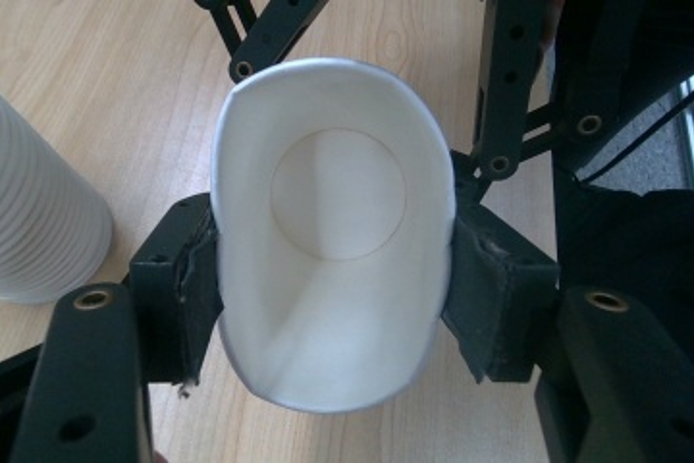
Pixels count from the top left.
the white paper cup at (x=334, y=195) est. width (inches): 2
